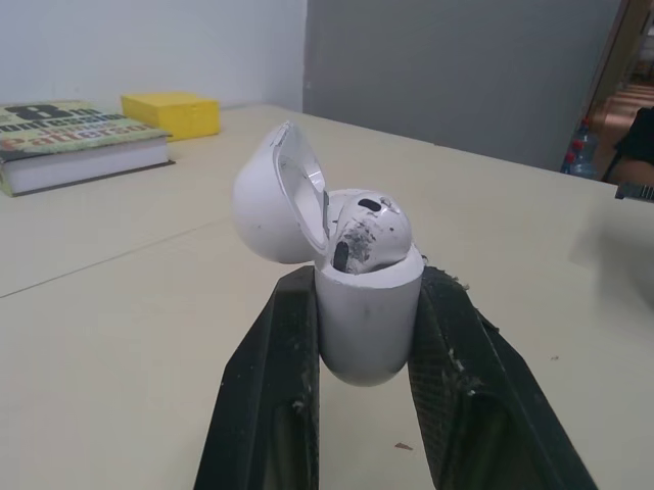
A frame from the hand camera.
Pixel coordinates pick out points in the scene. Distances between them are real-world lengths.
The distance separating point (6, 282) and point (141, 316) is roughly 10 cm.
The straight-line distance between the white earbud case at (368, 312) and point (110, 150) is 43 cm.
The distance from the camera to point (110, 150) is 42 cm.
